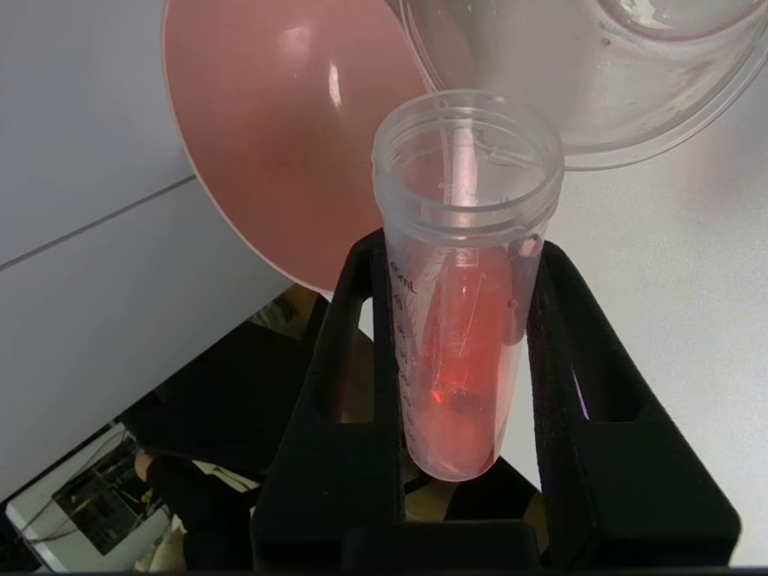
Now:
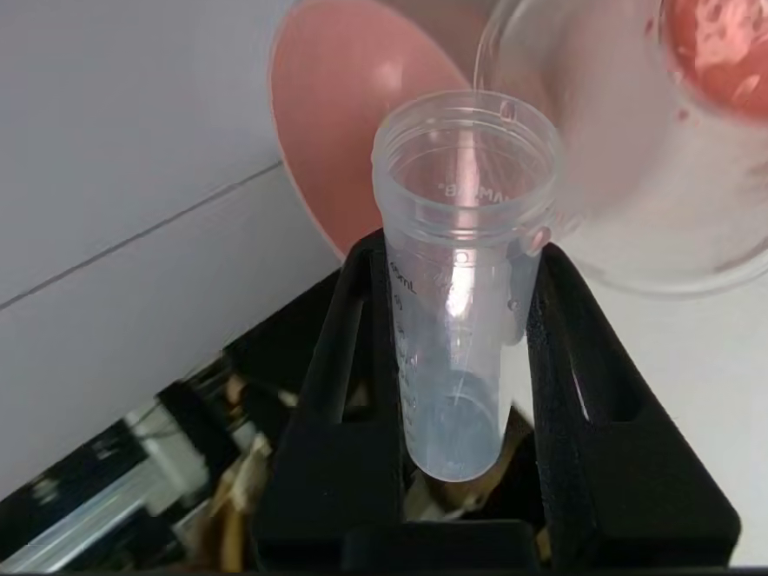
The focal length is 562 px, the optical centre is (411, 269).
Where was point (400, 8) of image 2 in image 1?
out of view
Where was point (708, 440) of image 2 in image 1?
hidden
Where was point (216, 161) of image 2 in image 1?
[106, 180]
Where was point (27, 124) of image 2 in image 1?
out of view
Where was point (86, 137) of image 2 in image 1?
out of view
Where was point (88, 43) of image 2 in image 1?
out of view
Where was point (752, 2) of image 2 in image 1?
out of view
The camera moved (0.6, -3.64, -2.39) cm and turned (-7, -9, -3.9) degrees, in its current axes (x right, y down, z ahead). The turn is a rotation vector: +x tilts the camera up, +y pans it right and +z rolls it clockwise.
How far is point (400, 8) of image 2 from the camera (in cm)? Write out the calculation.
In image 1: out of view, so can't triangulate
Depth by eye ≈ 18.6 cm
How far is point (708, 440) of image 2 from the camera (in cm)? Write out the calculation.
In image 1: hidden, so can't triangulate
Depth by eye ≈ 30.3 cm
